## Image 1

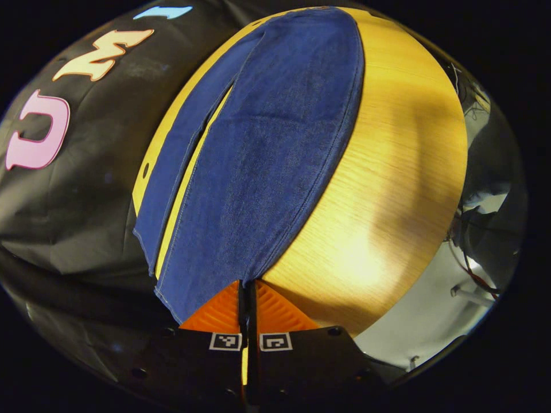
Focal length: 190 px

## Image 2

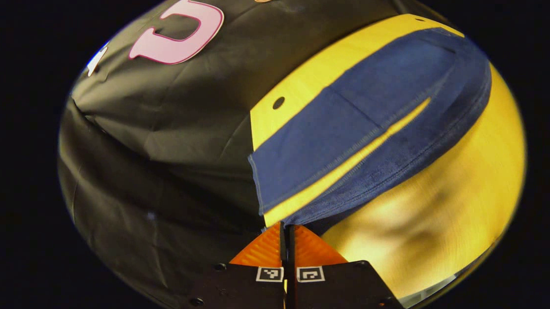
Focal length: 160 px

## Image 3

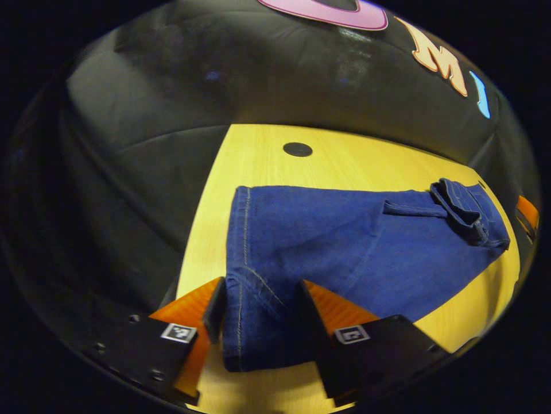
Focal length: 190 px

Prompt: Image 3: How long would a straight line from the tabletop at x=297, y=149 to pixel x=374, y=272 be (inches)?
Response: 10.4 inches.

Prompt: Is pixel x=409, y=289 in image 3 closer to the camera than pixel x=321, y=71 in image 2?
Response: Yes.

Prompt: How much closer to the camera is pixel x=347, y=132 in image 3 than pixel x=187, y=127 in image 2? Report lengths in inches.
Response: 9.7 inches.

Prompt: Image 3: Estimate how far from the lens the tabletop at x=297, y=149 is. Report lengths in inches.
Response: 12.7 inches.

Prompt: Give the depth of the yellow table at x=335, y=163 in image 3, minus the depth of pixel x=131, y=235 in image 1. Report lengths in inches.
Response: -13.4 inches.

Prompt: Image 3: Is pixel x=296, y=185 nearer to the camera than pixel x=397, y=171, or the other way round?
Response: Pixel x=296, y=185.

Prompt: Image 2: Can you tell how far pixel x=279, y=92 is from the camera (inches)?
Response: 23.5 inches.

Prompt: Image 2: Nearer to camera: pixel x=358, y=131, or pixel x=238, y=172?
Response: Pixel x=358, y=131.

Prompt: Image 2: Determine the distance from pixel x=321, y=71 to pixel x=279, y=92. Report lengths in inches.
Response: 8.1 inches.

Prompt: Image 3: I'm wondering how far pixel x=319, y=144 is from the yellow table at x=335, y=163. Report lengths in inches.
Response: 3.2 inches.

